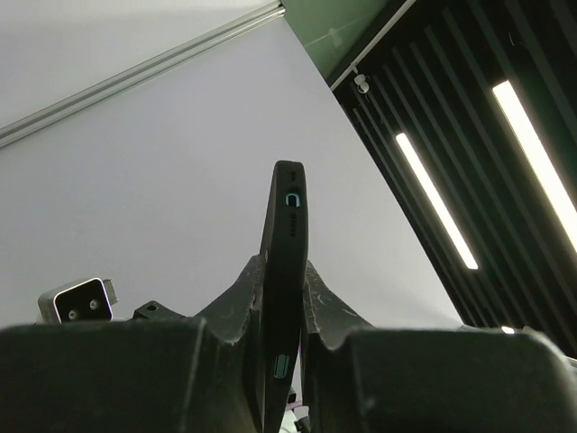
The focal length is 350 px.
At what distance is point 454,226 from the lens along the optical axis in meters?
2.588

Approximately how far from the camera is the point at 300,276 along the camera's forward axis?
0.373 feet

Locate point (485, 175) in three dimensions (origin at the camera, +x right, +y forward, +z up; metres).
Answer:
(1.185, 2.113, 0.269)

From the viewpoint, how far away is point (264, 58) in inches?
35.47

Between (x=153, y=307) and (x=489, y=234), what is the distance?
253.6 cm

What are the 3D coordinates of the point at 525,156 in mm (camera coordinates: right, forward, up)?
(1287, 1902, 346)

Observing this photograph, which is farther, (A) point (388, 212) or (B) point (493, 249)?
(B) point (493, 249)

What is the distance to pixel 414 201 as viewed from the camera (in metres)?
2.840

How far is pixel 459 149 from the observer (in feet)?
7.351

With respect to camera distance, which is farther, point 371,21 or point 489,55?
point 371,21

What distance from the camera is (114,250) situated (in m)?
0.795

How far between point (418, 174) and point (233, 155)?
6.840ft

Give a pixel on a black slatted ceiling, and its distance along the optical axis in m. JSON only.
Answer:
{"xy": [506, 135], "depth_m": 1.945}

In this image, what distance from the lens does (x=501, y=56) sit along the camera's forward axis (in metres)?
1.739

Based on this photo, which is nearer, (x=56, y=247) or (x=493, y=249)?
(x=56, y=247)

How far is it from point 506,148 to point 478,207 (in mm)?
447

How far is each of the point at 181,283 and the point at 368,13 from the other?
2.103m

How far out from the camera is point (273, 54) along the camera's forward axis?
90.8 centimetres
